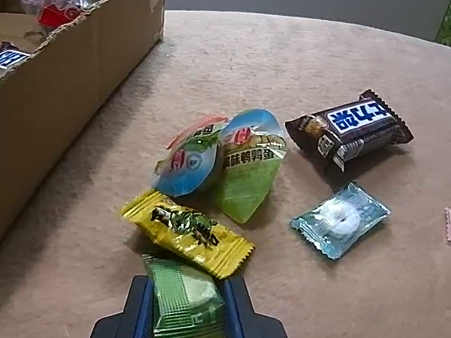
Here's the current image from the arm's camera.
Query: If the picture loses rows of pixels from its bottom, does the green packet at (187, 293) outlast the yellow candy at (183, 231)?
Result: No
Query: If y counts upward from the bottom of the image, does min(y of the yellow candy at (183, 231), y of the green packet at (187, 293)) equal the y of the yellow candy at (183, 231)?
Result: No
